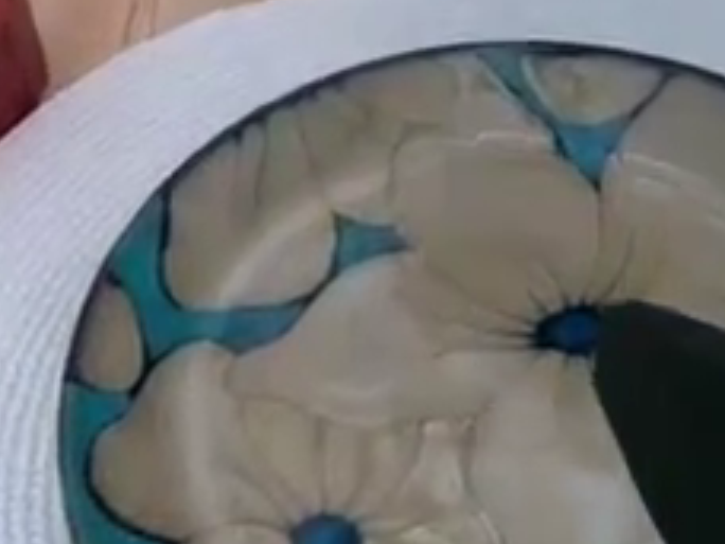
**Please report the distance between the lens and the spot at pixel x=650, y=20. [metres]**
0.357 metres, roughly.

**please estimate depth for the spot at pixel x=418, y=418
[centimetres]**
I'd estimate 27.8 centimetres.

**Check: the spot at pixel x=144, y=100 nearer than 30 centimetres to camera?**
No.

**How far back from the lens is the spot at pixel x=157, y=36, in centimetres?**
Somewhere near 38.1 centimetres.

